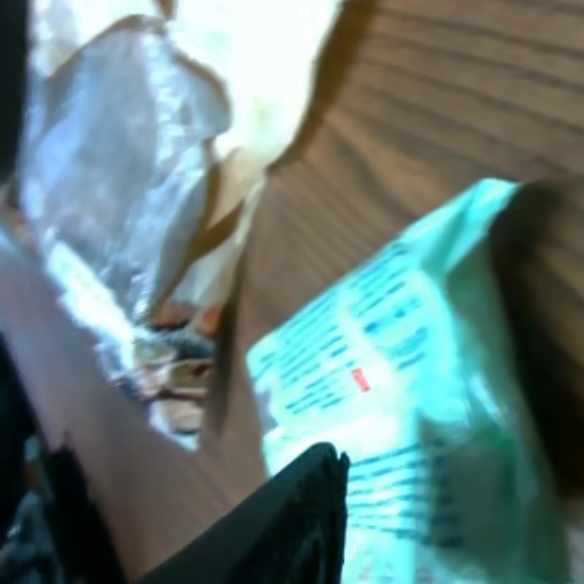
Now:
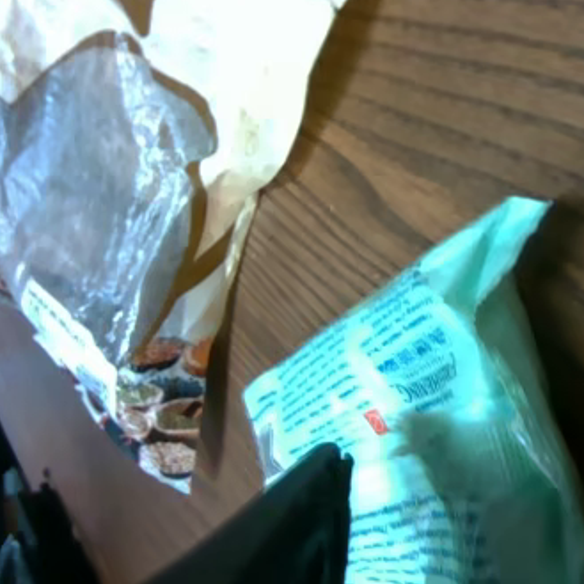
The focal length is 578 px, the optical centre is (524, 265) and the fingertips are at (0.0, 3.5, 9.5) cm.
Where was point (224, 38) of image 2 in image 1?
[240, 23]
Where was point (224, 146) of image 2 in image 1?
[238, 124]
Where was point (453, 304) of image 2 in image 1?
[428, 272]
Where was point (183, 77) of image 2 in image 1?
[204, 58]
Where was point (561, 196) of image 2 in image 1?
[533, 178]
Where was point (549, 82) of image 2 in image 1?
[522, 74]
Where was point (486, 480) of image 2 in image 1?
[451, 429]
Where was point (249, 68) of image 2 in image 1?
[261, 53]
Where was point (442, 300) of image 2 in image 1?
[419, 268]
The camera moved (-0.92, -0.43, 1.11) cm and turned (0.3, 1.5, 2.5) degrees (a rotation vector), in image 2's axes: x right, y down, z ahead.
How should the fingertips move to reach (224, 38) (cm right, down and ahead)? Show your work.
Match in image 1: (240, 23)
Lens distortion: small
Without the rotation = (240, 23) rotated by (-0.3, -1.5, -2.5) degrees = (211, 36)
Disparity in x = 211 − 224 = -13 px
Pixels from centre = 211 − 524 = -313 px
Depth = (focal length × move right − pixels from centre × move ahead) ÷ disparity = (578 × (-0.92) − (-313) × 1.11) ÷ (-13) = (-531.76 − (-347.43)) ÷ (-13) = -184.33 ÷ (-13) = 14.2 cm
Right of the camera = (x − centre x) × depth ÷ focal length = (224 − 524) × 14.2 ÷ 578 = -7.4 cm
Down from the camera = (y − centre y) × depth ÷ focal length = (38 − 265) × 14.2 ÷ 578 = -5.6 cm
From the fingertips = (right, down, depth) − fingertips = (-7.4, -5.6, 14.2) − (0.0, 3.5, 9.5) = (-7.4, -9.1, 4.7) cm
Between the fingers? no
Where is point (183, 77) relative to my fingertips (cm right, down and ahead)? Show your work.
Match in image 1: (204, 58)
Lens distortion: small
Without the rotation = (204, 58) rotated by (-0.3, -1.5, -2.5) degrees = (176, 73)
Disparity in x = 176 − 183 = -7 px, too small to triangulate
Estimated depth ≈ 14.7 cm
Right of the camera = (x − centre x) × depth ÷ focal length = (183 − 524) × 14.7 ÷ 578 = -8.7 cm
Down from the camera = (y − centre y) × depth ÷ focal length = (77 − 265) × 14.7 ÷ 578 = -4.8 cm
From the fingertips = (right, down, depth) − fingertips = (-8.7, -4.8, 14.7) − (0.0, 3.5, 9.5) = (-8.7, -8.3, 5.2) cm
Between the fingers? no
